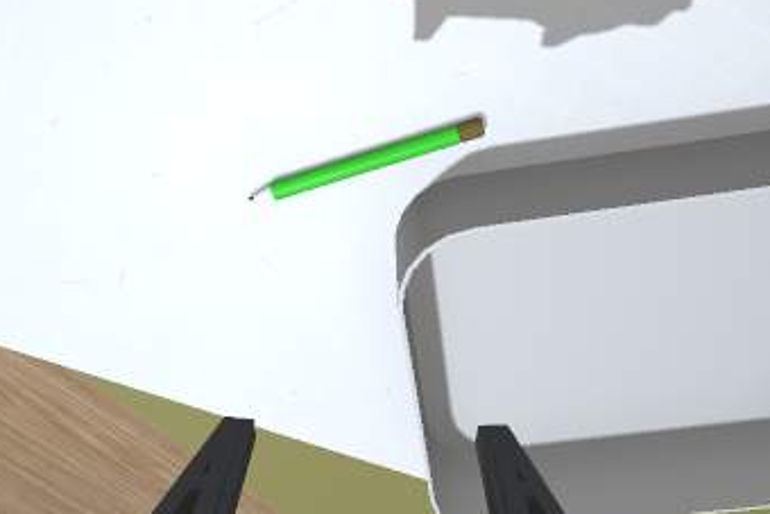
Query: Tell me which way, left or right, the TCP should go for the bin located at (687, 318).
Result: Right, judging by the image.
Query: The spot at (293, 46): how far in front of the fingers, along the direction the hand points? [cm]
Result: Still 18.5 centimeters.
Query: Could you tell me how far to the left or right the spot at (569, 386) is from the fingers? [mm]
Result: That's 120 millimeters right.
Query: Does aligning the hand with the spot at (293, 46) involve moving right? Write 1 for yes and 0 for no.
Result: 0
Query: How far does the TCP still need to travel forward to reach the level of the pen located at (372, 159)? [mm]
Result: Estimated 176 millimeters.
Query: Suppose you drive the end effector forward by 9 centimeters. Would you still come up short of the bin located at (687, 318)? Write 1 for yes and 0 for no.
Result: 1
